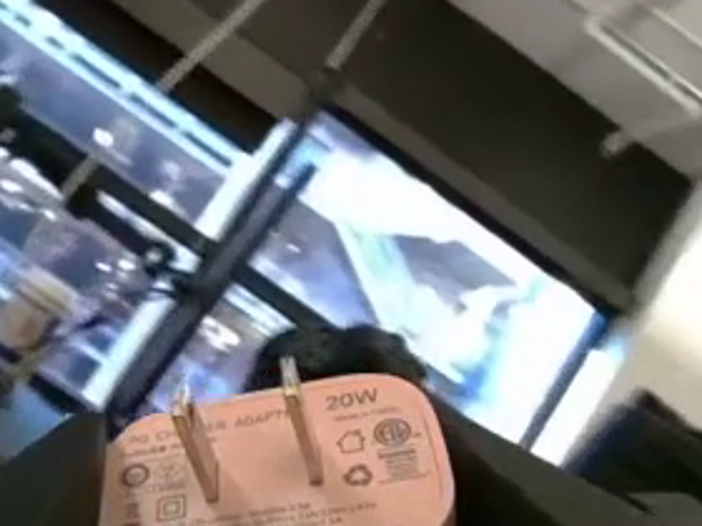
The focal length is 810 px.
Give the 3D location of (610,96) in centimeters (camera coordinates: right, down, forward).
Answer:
(107.5, -70.6, 378.3)

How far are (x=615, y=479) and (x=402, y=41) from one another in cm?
345.9

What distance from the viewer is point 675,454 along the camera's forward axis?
302 mm

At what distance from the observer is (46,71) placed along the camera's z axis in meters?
3.17

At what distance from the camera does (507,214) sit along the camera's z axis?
144.94 inches

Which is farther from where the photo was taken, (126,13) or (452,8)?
(452,8)

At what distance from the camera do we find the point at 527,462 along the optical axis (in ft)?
0.31

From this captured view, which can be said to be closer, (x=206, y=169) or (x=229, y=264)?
(x=229, y=264)

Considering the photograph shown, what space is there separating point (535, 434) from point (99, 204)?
2.83 meters

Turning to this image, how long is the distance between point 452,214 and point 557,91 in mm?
707

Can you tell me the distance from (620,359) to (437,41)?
1.54 meters

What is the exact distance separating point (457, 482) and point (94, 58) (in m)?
3.42

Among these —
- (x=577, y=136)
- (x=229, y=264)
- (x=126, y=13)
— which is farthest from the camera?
(x=577, y=136)

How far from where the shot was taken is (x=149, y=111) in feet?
10.82

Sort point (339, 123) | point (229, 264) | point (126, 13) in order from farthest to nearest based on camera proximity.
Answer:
1. point (339, 123)
2. point (126, 13)
3. point (229, 264)

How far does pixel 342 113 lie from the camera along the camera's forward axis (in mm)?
3502

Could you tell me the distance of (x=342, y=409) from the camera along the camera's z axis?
0.10m

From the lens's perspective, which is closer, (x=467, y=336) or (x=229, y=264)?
(x=229, y=264)

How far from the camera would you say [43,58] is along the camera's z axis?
3.17 metres

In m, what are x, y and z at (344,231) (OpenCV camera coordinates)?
(-0.043, -0.132, 3.559)

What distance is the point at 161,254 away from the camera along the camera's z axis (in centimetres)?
122.4

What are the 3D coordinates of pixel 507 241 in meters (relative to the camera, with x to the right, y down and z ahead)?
(0.656, -0.087, 3.744)

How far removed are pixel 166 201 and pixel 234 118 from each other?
0.45 metres
